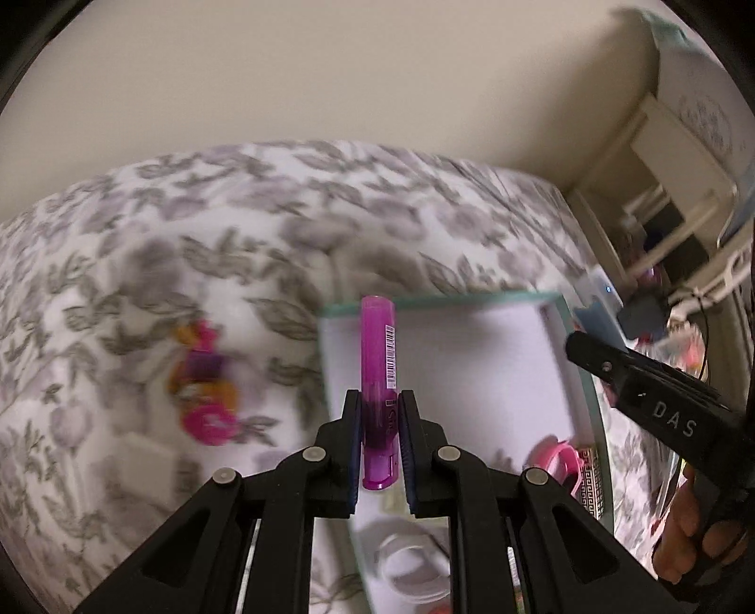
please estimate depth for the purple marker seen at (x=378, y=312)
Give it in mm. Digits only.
121

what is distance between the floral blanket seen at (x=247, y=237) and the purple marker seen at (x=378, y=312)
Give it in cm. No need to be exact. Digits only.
16

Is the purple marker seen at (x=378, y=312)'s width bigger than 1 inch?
No

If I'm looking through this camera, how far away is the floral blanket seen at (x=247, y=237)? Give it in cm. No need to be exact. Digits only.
22

